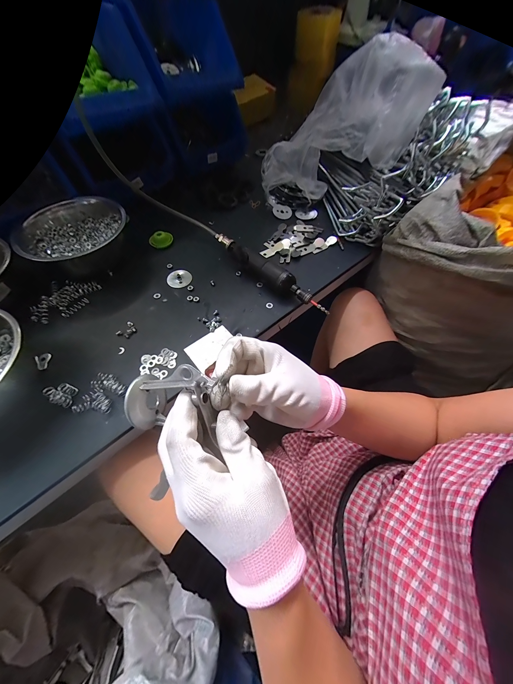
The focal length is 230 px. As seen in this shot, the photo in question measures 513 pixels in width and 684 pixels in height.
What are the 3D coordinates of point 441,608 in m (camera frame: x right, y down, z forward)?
(0.127, 0.183, 0.160)

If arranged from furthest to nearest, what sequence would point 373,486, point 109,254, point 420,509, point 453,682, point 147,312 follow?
point 109,254 > point 147,312 > point 373,486 > point 420,509 > point 453,682

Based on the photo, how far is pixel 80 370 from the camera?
352 mm

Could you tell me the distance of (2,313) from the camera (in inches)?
12.29

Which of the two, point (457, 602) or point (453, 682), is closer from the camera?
point (453, 682)

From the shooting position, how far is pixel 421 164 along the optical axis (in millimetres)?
473

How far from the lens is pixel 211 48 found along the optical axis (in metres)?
0.56

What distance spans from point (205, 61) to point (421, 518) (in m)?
0.99

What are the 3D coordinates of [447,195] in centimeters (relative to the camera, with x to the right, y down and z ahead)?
(29.9, -22.9, 36.4)

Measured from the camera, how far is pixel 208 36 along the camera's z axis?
1.789ft

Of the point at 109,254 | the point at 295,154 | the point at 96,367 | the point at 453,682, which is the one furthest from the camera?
the point at 295,154

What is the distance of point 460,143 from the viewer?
1.514 ft

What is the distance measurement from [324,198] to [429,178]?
0.23 m

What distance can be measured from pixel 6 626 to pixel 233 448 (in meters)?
0.49

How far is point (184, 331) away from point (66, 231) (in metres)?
0.35

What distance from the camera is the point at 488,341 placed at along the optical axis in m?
0.43

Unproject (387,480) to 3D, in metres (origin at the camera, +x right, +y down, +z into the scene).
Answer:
(0.165, 0.173, 0.292)

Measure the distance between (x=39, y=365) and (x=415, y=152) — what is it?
2.618ft

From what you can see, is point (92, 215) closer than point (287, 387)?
No

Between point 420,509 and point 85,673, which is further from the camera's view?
point 85,673

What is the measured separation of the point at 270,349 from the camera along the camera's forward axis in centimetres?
22.1

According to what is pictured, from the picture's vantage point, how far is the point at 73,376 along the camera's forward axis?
0.35 meters

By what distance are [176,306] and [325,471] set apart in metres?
0.37
